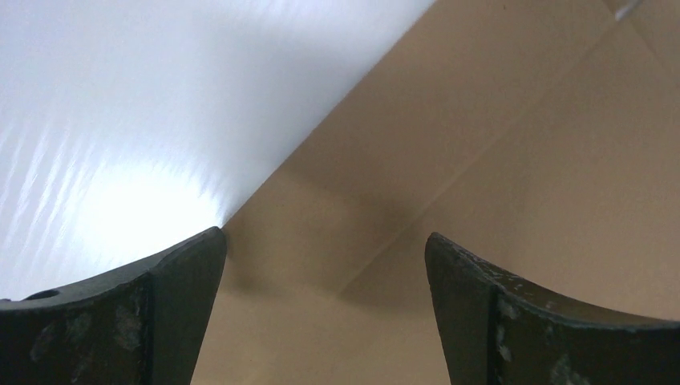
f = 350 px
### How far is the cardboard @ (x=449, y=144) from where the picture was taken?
approximately 5.6 inches

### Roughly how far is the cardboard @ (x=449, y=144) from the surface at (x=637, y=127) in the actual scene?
approximately 3.2 inches

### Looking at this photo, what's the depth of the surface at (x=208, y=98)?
approximately 5.4 inches

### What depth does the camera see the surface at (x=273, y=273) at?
approximately 6.1 inches

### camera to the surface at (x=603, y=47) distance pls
approximately 5.4 inches

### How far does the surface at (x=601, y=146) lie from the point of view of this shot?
approximately 5.8 inches

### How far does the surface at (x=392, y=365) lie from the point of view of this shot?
approximately 6.6 inches

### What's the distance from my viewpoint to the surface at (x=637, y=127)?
approximately 5.8 inches

